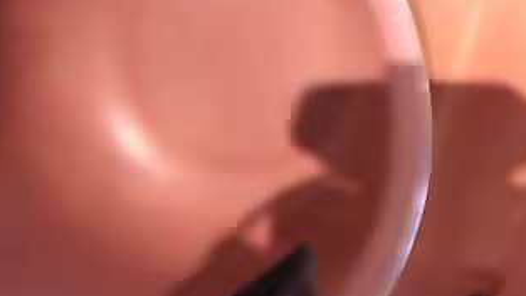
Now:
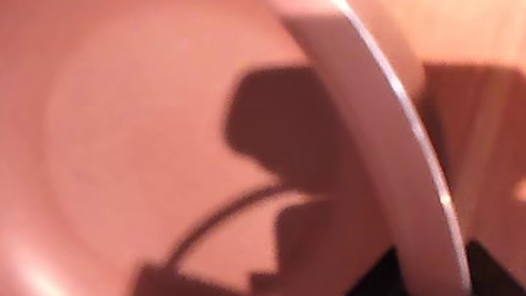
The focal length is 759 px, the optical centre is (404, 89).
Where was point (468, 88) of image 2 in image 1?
[451, 21]
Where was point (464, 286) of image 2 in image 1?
on the gripper
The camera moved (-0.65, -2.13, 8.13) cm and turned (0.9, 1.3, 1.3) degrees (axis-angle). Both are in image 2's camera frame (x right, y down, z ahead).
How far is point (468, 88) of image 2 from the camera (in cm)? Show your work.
Match in image 1: (451, 21)
Lens distortion: small
Corrected for the turn = (451, 21) rotated by (-0.9, -1.3, -1.3) degrees = (432, 32)
Parallax in y = 32 − 88 = -56 px
Pixels from centre = 32 − 89 = -57 px
Depth = (focal length × move down − pixels from centre × move ahead) / parallax = (759 × (-2.13) − (-57) × 8.13) / (-56) = (-1616.67 − (-463.41)) / (-56) = -1153.26 / (-56) = 20.6 cm
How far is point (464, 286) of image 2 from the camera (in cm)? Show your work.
Match in image 1: it moves with the camera, so can't triangulate
Depth ≈ 11.0 cm
